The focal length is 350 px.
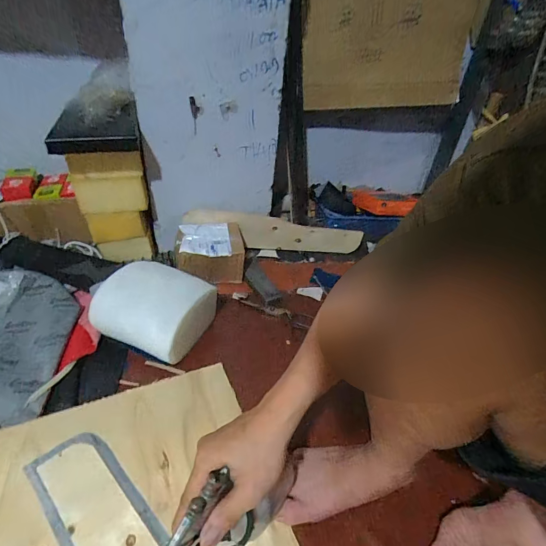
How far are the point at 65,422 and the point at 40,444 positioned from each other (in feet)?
0.141

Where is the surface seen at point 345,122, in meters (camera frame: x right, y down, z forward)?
(0.234, -0.483, 1.128)

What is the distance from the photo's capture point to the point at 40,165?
1.031 m

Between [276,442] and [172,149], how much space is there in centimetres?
71.9

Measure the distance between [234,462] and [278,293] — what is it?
0.569 metres

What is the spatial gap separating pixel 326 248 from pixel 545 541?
779 millimetres

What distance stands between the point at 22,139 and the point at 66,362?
68.1 centimetres

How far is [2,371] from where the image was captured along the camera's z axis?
65.6cm

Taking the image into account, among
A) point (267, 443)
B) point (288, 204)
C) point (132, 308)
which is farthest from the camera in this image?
point (288, 204)

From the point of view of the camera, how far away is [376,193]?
1.280 m

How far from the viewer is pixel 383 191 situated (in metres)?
1.286

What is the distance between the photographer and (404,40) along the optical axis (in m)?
1.026

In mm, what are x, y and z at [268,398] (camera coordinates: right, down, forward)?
(-5, 136, 380)

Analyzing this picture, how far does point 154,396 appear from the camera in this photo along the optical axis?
0.639 meters

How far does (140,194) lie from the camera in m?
0.857

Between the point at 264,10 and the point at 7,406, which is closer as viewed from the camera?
the point at 7,406

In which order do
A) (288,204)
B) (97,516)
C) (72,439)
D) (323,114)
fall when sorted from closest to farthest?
(97,516), (72,439), (323,114), (288,204)

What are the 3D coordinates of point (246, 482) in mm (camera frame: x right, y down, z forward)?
(-25, 200, 335)

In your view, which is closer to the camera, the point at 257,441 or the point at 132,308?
the point at 257,441

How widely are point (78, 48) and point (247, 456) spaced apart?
980mm

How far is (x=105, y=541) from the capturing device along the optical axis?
47.3cm

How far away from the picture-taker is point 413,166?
1.280 metres

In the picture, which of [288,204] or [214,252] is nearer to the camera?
[214,252]
